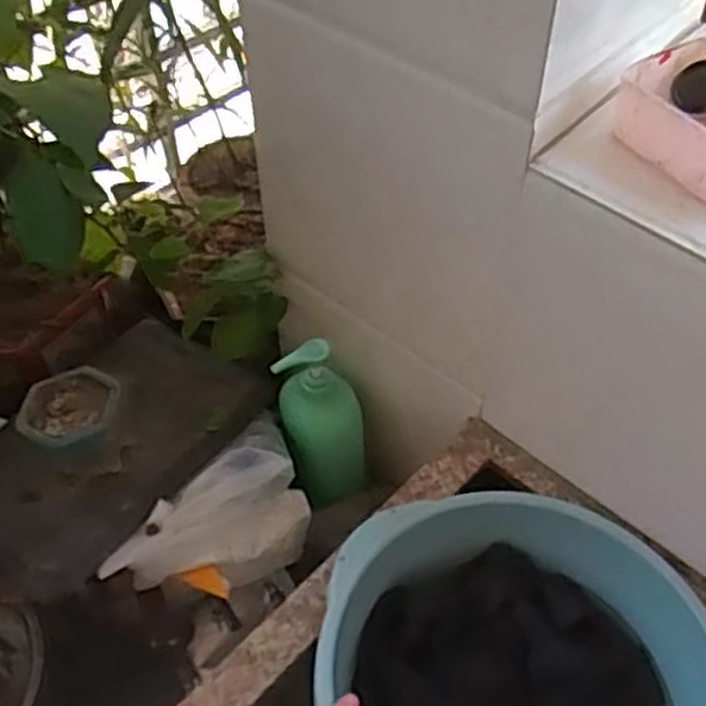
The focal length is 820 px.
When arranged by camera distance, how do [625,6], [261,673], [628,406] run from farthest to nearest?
[628,406]
[261,673]
[625,6]

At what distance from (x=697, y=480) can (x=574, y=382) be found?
0.141 metres

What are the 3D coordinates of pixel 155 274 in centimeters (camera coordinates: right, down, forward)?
(-19.7, -8.0, 83.5)

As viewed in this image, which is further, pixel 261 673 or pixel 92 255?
pixel 92 255

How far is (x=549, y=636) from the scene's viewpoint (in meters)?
0.649

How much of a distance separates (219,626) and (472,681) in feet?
1.018

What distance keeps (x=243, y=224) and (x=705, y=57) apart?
2.109ft

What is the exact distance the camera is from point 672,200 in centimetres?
50.3

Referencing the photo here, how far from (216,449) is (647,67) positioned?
0.532 metres

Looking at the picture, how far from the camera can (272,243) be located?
92.6 centimetres

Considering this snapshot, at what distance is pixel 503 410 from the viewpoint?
73.9 centimetres

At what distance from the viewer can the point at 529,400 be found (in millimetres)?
732

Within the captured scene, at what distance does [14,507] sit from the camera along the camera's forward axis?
802mm

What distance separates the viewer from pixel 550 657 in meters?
0.639

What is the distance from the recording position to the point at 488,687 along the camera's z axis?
62.9 centimetres

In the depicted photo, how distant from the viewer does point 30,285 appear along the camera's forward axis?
3.156 feet

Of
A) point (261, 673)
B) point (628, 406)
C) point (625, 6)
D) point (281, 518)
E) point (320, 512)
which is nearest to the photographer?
point (625, 6)

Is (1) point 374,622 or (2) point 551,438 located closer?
(1) point 374,622

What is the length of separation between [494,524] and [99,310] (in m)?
0.584

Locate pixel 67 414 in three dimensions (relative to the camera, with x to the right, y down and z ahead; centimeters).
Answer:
(-26.6, 5.6, 78.9)

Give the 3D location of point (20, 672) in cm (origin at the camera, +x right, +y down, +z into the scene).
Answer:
(-31.1, 29.9, 80.6)

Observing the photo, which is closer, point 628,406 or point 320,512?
point 628,406

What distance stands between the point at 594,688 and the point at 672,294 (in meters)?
0.314
